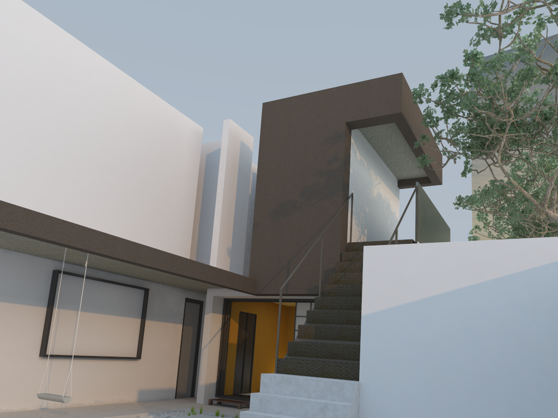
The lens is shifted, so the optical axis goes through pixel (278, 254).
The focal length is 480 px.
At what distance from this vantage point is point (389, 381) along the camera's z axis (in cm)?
506

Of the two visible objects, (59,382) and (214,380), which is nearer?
(59,382)

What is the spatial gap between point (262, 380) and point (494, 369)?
2489 millimetres

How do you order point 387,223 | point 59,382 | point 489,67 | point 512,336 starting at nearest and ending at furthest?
point 512,336
point 489,67
point 59,382
point 387,223

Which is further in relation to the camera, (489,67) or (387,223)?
(387,223)

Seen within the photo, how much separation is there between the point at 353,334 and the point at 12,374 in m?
4.70

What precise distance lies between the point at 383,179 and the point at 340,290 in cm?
418

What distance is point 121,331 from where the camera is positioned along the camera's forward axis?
838 cm

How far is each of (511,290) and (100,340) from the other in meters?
6.26

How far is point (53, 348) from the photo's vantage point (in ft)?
23.6

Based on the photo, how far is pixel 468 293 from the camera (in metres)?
4.87

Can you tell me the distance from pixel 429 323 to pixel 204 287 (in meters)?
5.35

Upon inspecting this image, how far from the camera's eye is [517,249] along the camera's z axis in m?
4.74

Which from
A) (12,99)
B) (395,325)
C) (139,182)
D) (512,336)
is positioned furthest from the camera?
(139,182)

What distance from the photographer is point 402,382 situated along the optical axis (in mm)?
4992

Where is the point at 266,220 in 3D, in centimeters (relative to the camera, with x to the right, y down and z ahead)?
(-22, -63, 880)

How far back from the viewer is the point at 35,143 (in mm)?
7084

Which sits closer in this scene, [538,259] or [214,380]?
[538,259]

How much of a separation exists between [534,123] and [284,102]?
171 inches

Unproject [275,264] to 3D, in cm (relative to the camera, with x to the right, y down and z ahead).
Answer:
(-6, 18, 851)

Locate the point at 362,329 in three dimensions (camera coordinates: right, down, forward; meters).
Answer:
(0.92, 0.82, 5.31)

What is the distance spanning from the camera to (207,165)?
1127cm

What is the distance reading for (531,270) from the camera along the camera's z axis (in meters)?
4.64
